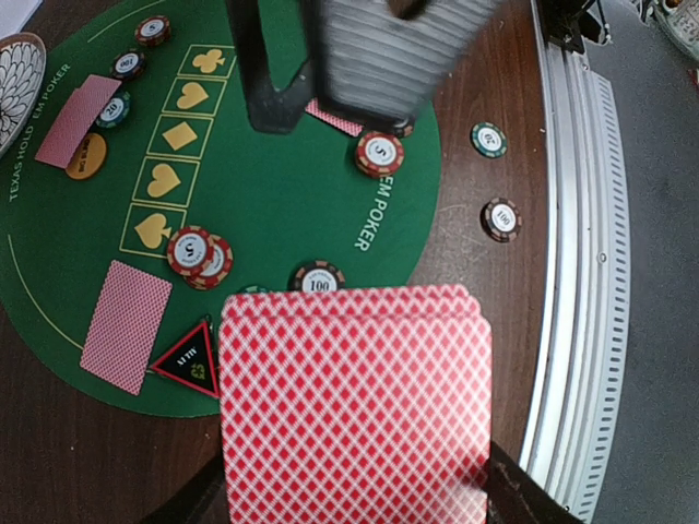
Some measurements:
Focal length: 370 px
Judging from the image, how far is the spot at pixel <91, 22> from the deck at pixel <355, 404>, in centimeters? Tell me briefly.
roughly 51.3 centimeters
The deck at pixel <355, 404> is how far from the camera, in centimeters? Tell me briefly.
The deck at pixel <355, 404> sits about 7.5 centimeters away.
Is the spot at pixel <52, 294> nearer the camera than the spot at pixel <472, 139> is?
Yes
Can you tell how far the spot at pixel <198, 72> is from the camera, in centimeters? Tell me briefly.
The camera is 30.2 centimeters from the spot at pixel <198, 72>.
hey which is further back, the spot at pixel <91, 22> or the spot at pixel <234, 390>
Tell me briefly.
The spot at pixel <91, 22> is further.
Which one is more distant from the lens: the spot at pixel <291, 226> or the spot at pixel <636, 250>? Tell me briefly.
the spot at pixel <636, 250>
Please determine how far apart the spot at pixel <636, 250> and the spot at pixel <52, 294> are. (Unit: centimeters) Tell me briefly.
They're about 61.4 centimeters apart.
